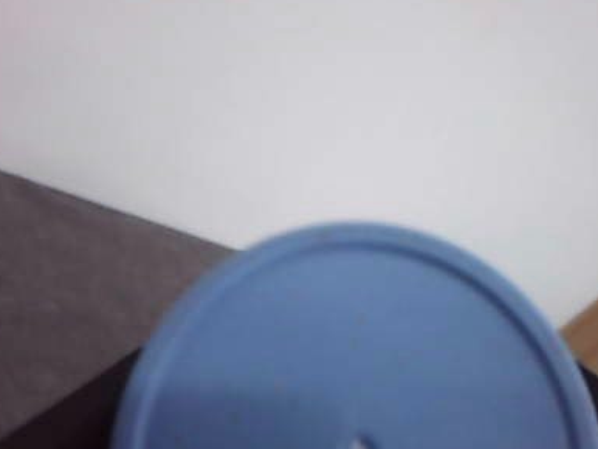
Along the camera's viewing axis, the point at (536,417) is 8.7 cm out.
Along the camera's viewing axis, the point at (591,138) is 81.5 cm out.
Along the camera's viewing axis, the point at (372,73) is 62.4 cm out.
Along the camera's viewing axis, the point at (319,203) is 72.3 cm out.
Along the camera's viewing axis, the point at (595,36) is 69.4 cm out.
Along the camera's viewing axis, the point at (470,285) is 9.1 cm out.
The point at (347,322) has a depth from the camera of 8.9 cm.
